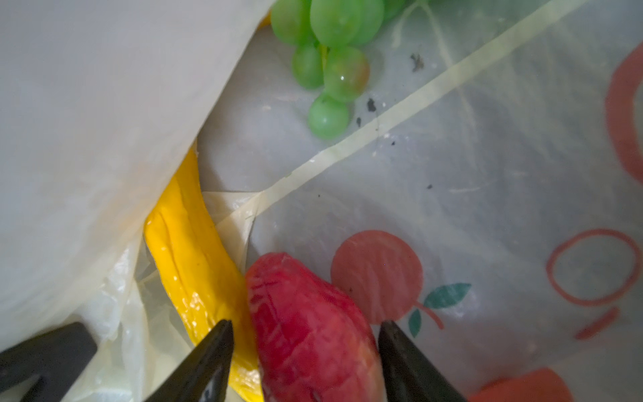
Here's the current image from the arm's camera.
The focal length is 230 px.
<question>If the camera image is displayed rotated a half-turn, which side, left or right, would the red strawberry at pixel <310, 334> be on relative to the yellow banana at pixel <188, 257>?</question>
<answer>left</answer>
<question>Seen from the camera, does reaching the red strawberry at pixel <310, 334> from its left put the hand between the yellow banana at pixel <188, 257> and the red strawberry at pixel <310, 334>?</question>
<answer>yes</answer>
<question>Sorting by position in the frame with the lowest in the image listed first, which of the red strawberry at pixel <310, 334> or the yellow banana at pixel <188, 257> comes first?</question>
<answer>the red strawberry</answer>
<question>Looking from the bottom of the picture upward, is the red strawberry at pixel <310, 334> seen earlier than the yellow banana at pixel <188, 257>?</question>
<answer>yes</answer>
